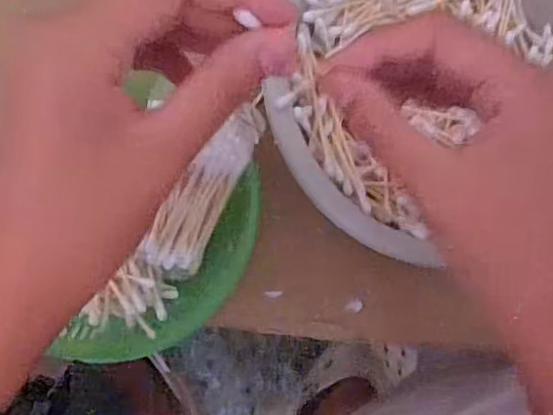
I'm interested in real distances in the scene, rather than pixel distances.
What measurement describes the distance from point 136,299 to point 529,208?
19.5 cm

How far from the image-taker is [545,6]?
0.358 metres

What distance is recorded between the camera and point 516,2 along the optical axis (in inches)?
14.18

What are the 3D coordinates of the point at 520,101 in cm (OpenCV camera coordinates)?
(8.4, -3.6, 21.3)

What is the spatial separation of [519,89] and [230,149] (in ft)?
0.439

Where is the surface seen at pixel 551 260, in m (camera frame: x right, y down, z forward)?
(0.102, 0.020, 0.223)

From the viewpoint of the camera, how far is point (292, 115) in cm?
29.7

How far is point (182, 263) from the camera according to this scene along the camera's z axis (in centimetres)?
31.6

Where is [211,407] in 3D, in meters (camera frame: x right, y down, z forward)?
(-0.084, 0.258, 0.755)

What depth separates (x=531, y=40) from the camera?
0.355 metres

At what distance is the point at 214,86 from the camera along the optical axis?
0.633ft

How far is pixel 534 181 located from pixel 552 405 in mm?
86

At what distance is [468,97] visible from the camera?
8.33 inches

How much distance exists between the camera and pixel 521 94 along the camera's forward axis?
212 millimetres

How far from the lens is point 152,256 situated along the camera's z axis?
31.2cm
